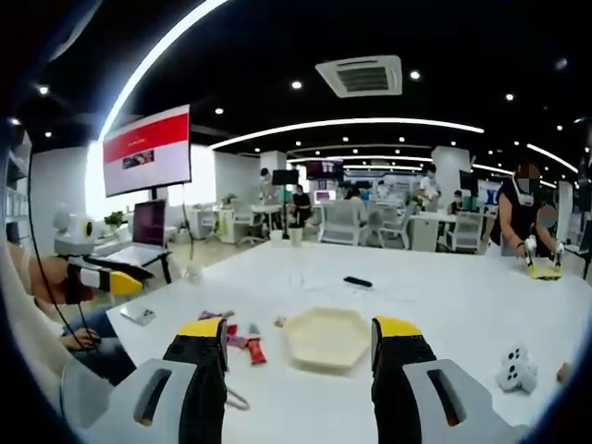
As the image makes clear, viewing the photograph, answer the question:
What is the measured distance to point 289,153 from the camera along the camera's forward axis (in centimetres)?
576.6

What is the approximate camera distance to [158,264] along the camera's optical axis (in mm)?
2211

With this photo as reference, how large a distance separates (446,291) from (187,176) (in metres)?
1.109

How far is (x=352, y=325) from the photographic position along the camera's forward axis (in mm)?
450

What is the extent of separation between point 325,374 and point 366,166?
5.800 meters

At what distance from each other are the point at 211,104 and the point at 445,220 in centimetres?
430.9

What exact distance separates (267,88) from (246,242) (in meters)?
3.099

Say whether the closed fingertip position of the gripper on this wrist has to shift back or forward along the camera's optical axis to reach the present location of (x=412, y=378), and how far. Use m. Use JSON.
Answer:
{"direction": "back", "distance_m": 0.082}

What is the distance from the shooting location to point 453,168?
11.862 ft

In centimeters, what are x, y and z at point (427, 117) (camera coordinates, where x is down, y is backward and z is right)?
(-218.1, -276.5, 251.2)

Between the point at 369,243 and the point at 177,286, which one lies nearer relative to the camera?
the point at 177,286

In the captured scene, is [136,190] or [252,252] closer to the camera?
[136,190]

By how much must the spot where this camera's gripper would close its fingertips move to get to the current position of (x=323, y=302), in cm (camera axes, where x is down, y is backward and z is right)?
(17.6, -45.4, 6.3)

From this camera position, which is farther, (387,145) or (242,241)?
(387,145)

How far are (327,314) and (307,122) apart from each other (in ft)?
13.747

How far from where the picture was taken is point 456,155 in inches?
138.12

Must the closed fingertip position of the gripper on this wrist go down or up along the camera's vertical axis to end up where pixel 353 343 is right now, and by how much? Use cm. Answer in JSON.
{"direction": "down", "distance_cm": 20.8}

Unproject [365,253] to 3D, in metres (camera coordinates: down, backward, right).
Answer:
(0.135, -1.027, 0.363)

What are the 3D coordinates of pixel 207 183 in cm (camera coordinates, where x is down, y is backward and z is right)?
(-132.4, -514.5, -266.5)

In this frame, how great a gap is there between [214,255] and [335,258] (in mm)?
2978

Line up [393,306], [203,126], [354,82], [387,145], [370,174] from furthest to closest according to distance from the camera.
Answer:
1. [370,174]
2. [387,145]
3. [203,126]
4. [354,82]
5. [393,306]

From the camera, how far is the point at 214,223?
434.2 cm

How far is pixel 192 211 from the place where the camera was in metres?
4.378

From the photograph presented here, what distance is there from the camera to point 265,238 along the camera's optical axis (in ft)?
14.455

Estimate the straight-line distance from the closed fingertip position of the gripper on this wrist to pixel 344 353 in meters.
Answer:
0.326

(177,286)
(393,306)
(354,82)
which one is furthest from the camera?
(354,82)

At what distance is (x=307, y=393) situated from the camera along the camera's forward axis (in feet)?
0.860
